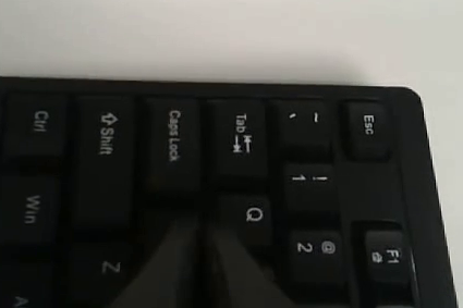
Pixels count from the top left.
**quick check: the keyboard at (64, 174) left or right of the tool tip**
left

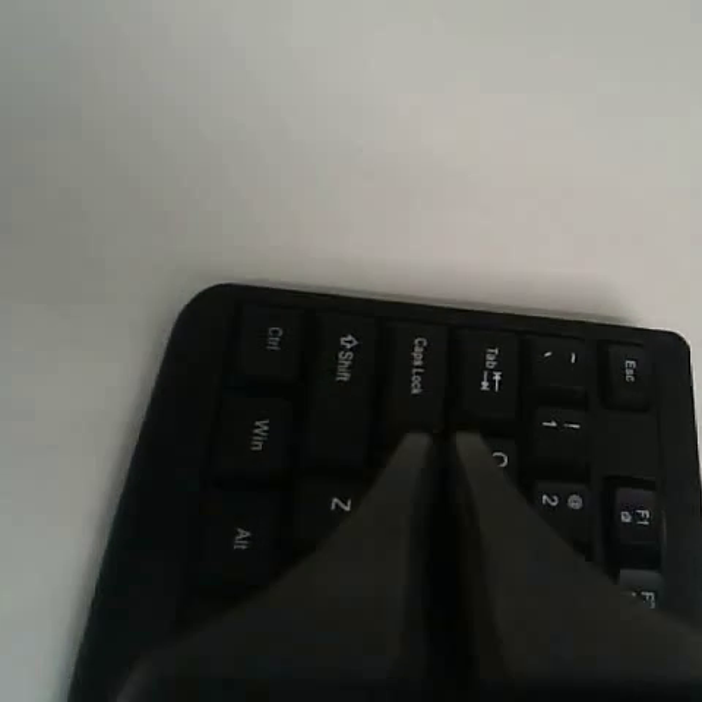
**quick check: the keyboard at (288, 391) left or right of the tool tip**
left

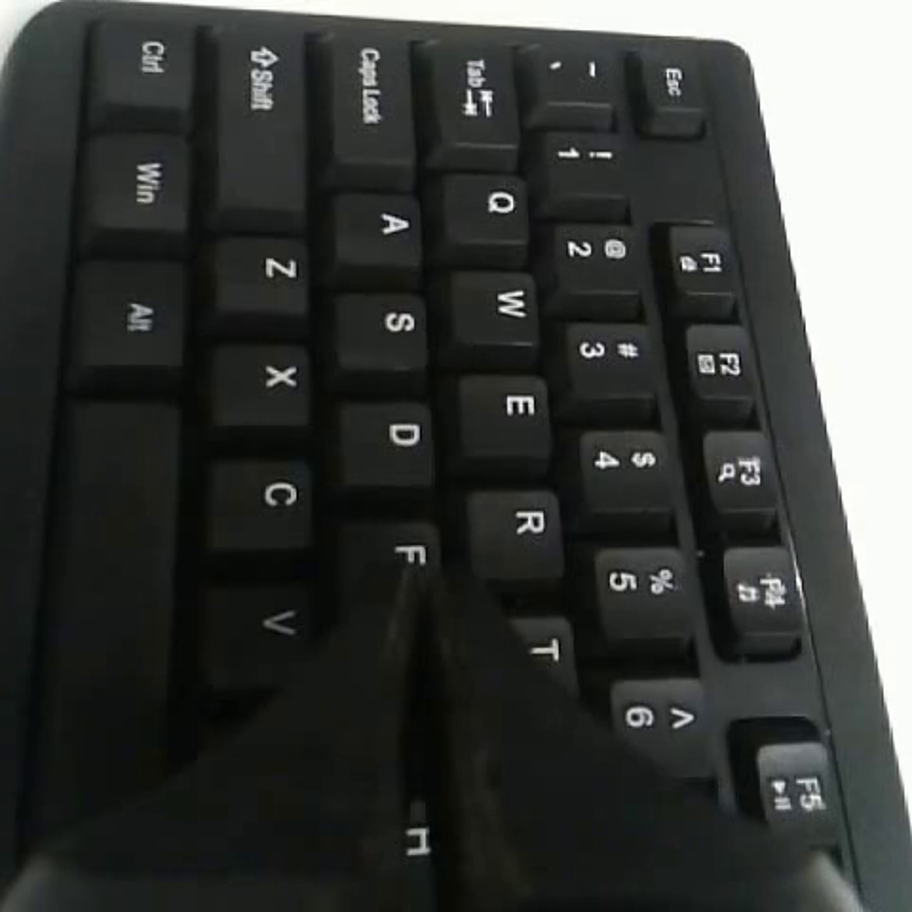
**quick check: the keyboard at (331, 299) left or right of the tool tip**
left

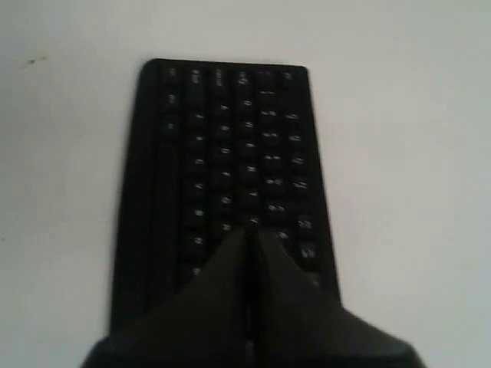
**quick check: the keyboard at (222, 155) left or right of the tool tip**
left

